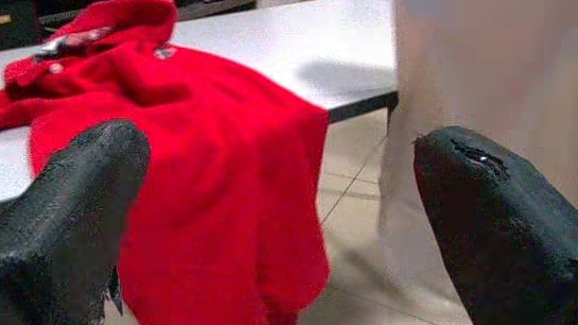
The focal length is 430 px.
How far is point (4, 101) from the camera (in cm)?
44.2
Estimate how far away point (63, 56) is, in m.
0.481
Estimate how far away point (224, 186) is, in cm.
31.8
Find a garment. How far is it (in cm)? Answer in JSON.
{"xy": [223, 255], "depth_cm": 32.3}
